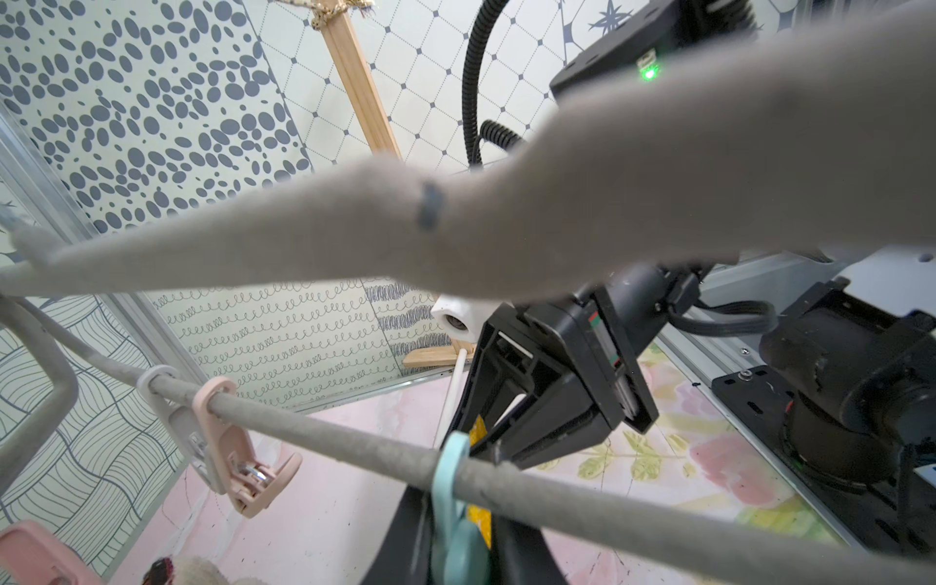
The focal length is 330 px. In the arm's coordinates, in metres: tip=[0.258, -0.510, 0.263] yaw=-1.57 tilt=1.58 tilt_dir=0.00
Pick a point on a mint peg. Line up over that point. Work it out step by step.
Mint peg: pixel (444, 493)
Spot straight below the gripper: below the picture
Error right in the picture ≈ 0.004 m
Error up in the picture ≈ -0.022 m, ignoring height (the point only appears above the landing spot because of the viewpoint)
Picture right, in the arm's axes = (cos(yaw), sin(yaw)) = (cos(-1.57), sin(-1.57)) = (0.001, -1.000)
Picture up, in the arm's axes = (-sin(yaw), cos(yaw)) = (1.000, 0.001)
Move = error right × picture right + error up × picture up = 0.004 × (0.001, -1.000) + (-0.022) × (1.000, 0.001) = (-0.022, -0.004) m
Goal = tip + move = (0.258, -0.510) + (-0.022, -0.004) = (0.236, -0.514) m
Distance to move = √((-0.022)² + (-0.004)²) = 0.022 m
Already lined up (within 0.02 m)? 0.022 ≥ 0.02, so no
